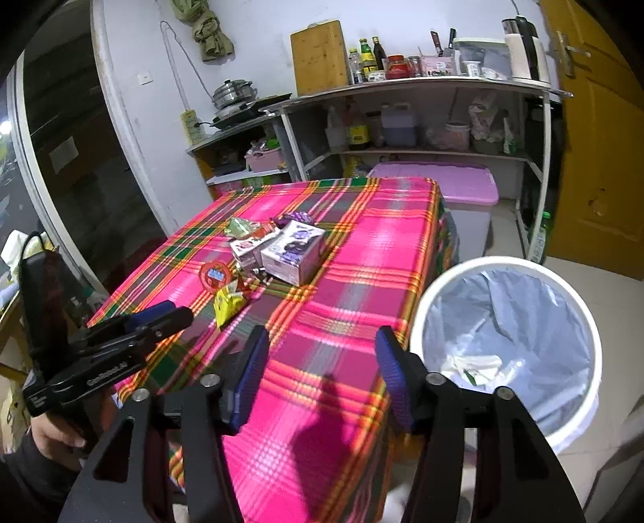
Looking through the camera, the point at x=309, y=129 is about 1.07 metres away.
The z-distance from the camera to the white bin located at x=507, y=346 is 0.29 metres.
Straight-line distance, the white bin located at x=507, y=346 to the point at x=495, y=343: 0.02 metres.
